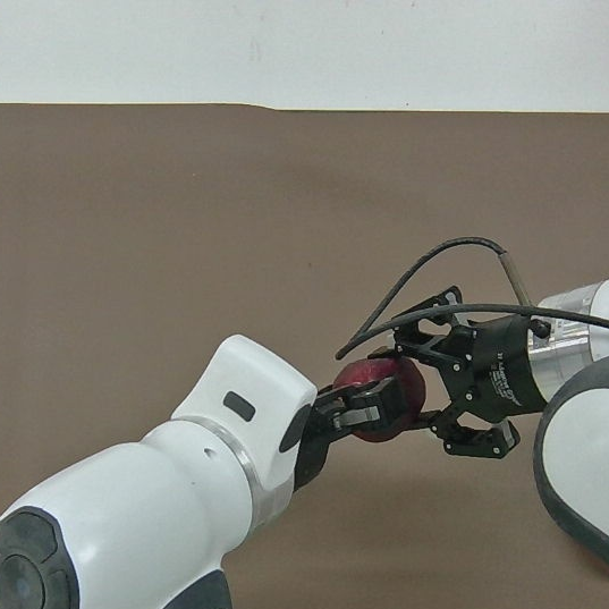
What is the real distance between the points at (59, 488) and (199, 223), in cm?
58.1
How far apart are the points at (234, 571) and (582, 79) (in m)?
0.72
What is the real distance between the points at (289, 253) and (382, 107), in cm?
21.6
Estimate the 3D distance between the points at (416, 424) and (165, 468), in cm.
29.5
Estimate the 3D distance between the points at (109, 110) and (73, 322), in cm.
26.2
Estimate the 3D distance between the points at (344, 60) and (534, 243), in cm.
32.1
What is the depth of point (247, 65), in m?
0.94
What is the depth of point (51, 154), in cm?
92.5
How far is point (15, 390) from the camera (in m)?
0.88
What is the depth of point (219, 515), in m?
0.44
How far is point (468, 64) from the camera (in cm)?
94.6
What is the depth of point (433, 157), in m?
0.92
